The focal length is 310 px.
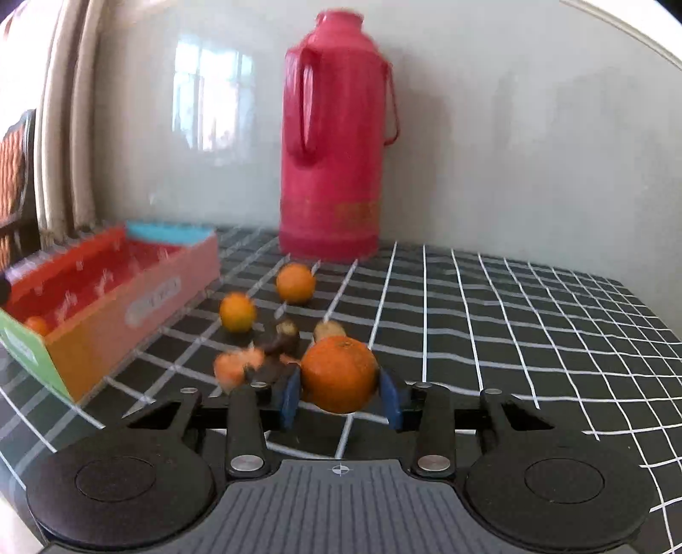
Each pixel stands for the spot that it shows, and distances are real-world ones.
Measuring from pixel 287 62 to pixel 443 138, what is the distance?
0.279 meters

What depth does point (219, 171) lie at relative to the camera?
55.7 centimetres

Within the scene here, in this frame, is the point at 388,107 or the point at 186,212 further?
the point at 186,212

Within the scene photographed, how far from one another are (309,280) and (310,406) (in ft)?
0.471

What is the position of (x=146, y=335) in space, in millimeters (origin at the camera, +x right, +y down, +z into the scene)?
(-170, 37, 244)

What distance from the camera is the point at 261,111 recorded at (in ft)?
1.623

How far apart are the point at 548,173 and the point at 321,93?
1.284 feet

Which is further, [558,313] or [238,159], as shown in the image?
[238,159]

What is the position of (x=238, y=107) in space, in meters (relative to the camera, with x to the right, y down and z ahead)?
(-0.187, -0.346, 0.499)

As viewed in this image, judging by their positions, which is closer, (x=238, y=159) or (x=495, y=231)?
(x=495, y=231)

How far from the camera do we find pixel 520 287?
0.389m

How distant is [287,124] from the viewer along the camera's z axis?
1.078 ft

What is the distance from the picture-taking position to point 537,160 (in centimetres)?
42.4

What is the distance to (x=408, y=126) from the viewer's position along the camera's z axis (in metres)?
0.456

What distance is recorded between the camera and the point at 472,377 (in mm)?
230

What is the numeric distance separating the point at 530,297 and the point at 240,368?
0.357m

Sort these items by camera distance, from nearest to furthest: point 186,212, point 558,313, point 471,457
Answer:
1. point 471,457
2. point 558,313
3. point 186,212

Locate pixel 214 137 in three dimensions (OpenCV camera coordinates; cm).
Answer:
(-24.1, -30.1, 53.1)

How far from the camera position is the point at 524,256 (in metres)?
0.494

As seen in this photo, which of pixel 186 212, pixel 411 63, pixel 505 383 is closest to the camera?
pixel 505 383

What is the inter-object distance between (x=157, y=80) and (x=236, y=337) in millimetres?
635

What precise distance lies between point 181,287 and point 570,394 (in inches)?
14.57

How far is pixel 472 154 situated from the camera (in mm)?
451
